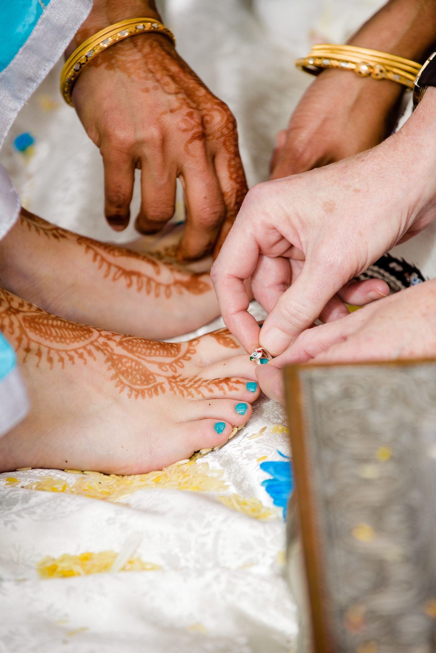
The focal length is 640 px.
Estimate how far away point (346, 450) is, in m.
0.187
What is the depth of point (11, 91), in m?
0.267
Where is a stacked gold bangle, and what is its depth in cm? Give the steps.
Position in the image: (360, 63)
Endpoints: (298, 59), (419, 70)
Size in the image = √((419 − 298)² + (70 − 59)²) = 121 px
True size ≈ 6.5 cm
Depth = focal length × true size / size in the image = 640 × 6.5 / 121 = 34.4 cm
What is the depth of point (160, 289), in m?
0.357
